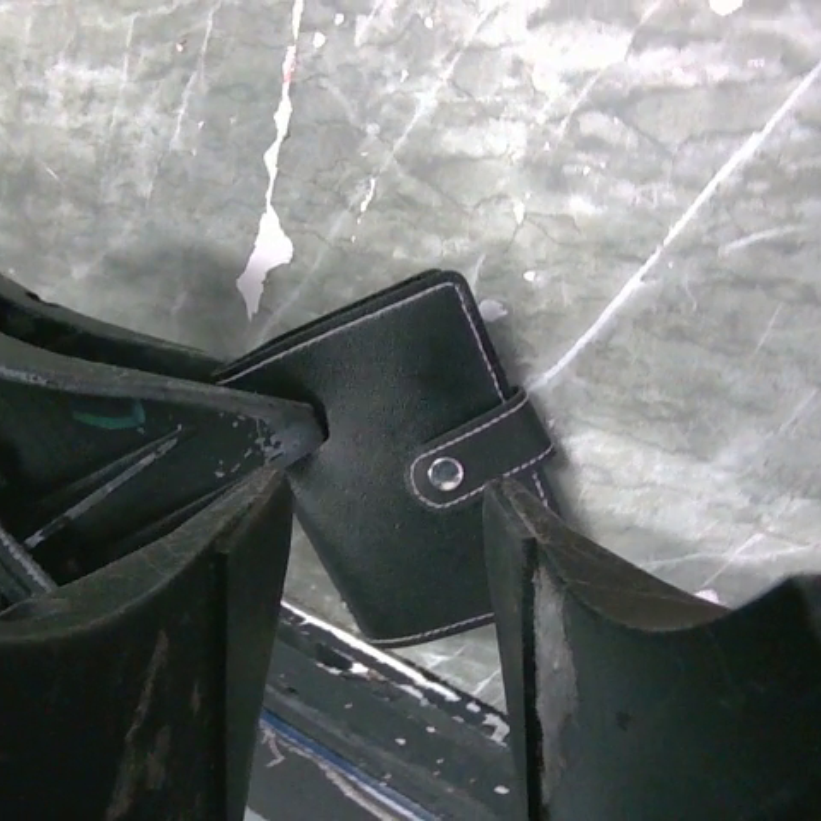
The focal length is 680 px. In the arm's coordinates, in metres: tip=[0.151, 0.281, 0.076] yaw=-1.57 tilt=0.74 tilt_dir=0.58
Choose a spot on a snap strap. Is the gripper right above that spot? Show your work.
Snap strap: at (505, 440)
Going straight down, the gripper lands at: (476, 425)
Gap right in the image: about 0.007 m
Gap up in the image: about -0.004 m
Image right, in the arm's axes = (cos(yaw), sin(yaw)) = (cos(-1.57), sin(-1.57)) = (0.001, -1.000)
Image up, in the arm's axes = (-sin(yaw), cos(yaw)) = (1.000, 0.001)
Move = gap right * image right + gap up * image up = 0.007 * (0.001, -1.000) + (-0.004) * (1.000, 0.001) = (-0.004, -0.007) m
New position = tip + move = (0.151, 0.281) + (-0.004, -0.007) = (0.147, 0.274) m
Length of the move = sqrt((-0.004)^2 + (-0.007)^2) = 0.008 m
Lined up (within 0.02 m)? 0.008 < 0.02, so yes
